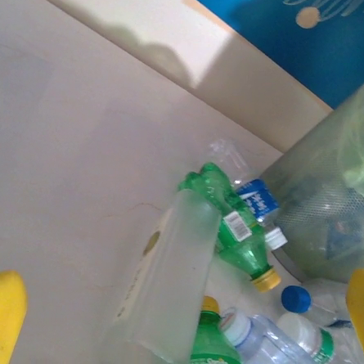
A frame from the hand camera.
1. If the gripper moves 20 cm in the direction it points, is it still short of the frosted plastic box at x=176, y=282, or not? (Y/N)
N
